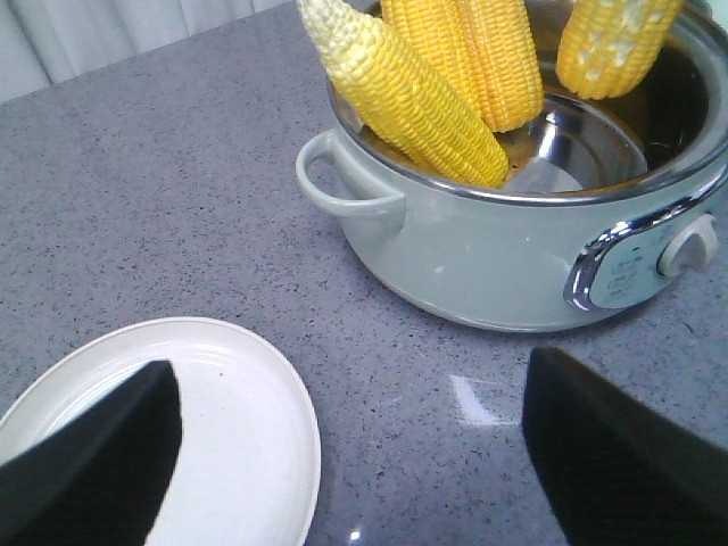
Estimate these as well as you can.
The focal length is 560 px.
Query: Are the gripper's fingertips right or left of the white plate located at (243,488) from this viewpoint?
Result: Right.
Query: Judging by the picture, is the gripper right of the pot located at (600,216) or left of it?
Result: Left.
Query: Given a maximum fingertip travel of 50 cm, is the corn located at (612,39) out of reach of the gripper? Yes or no?
Result: No.
